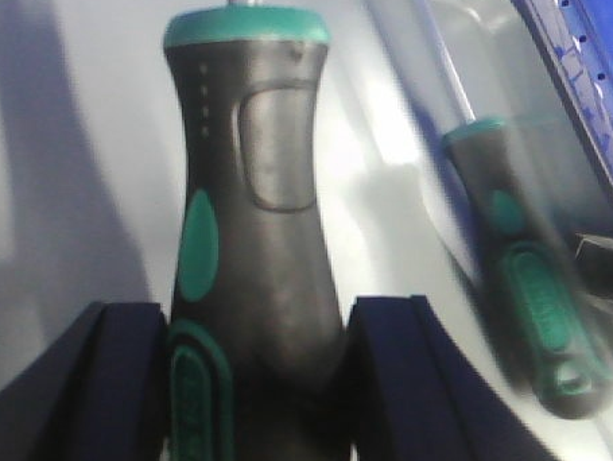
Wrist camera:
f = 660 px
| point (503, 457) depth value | 7.8 cm. |
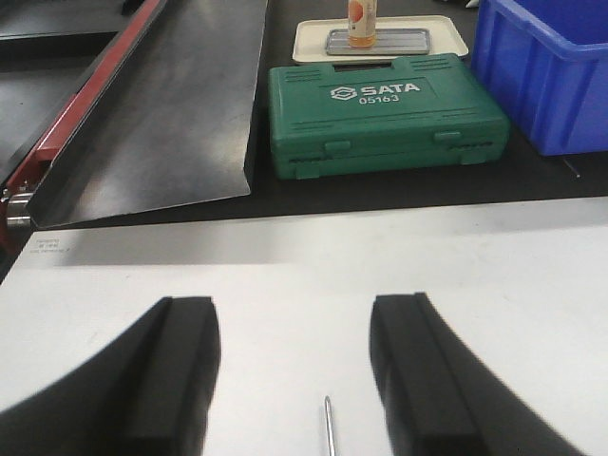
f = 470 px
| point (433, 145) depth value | 68.7 cm. |
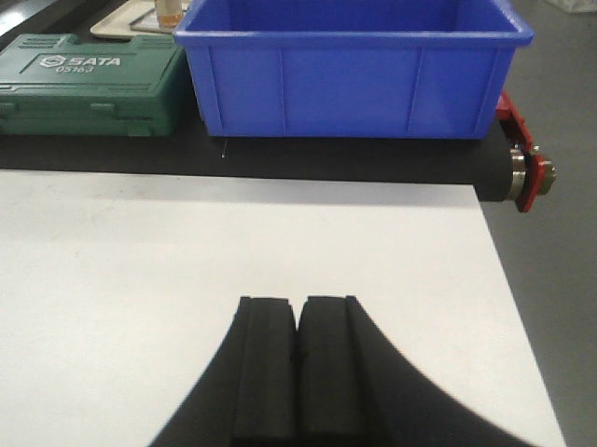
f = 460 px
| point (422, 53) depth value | 62.7 cm. |
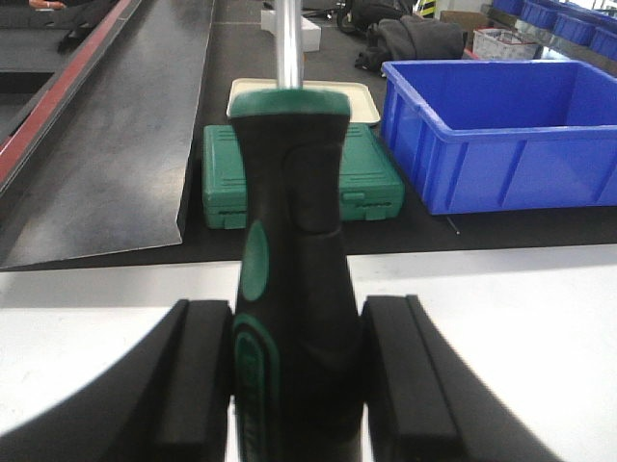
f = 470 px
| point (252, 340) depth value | 10.1 cm. |
